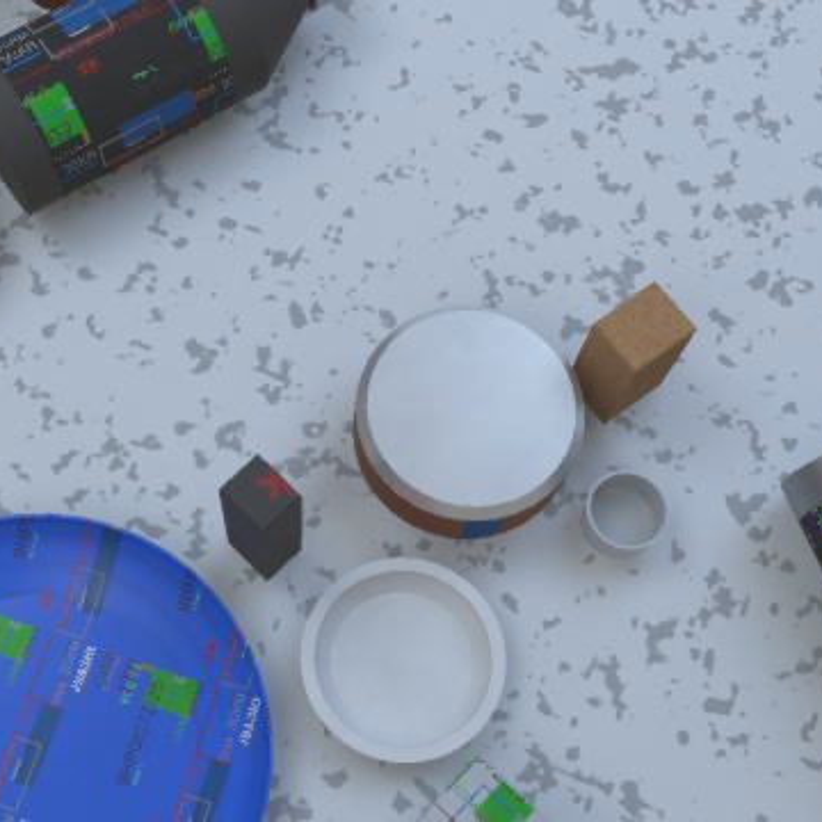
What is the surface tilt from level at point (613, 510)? 0 degrees
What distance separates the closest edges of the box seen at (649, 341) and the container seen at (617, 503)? 2.4 centimeters
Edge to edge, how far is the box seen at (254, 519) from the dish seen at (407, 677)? 1.9 centimeters
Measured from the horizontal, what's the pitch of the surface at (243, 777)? 30 degrees
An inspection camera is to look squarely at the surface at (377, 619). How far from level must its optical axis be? 90 degrees
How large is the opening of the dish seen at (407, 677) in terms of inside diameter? 6.4 centimeters
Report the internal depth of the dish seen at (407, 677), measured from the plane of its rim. 0.9 centimeters
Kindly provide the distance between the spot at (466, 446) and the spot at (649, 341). 7.5 centimeters
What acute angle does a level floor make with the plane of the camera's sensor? 21 degrees
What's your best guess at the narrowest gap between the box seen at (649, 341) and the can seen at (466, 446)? 0.6 centimeters
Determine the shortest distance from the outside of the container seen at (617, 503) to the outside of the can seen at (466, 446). 1.0 centimeters
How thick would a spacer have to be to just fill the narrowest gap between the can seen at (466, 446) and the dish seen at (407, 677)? 1.3 centimeters
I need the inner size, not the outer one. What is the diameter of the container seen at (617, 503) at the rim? 2.8 centimeters
